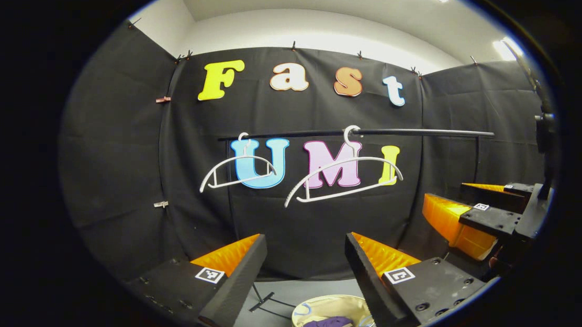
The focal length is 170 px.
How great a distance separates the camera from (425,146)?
0.94 meters

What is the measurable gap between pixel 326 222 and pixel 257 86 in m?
1.02

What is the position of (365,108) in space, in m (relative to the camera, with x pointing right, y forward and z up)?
(0.480, 0.956, 0.407)

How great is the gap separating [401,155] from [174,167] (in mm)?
1506

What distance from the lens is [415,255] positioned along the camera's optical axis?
848mm

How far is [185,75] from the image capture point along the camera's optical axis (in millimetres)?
834

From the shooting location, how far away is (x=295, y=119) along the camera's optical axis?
3.073 ft

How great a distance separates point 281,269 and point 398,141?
1313 mm

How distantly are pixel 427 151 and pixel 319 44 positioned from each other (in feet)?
3.98

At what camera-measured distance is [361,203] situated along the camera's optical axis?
3.089 feet

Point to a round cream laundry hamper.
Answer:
[306,308]

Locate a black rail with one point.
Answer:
[422,132]

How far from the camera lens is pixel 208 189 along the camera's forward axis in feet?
3.09

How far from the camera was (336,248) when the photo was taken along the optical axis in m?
0.95

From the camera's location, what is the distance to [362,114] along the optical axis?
0.96 metres

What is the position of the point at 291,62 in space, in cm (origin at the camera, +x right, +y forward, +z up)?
(-1.5, 90.4, 74.2)
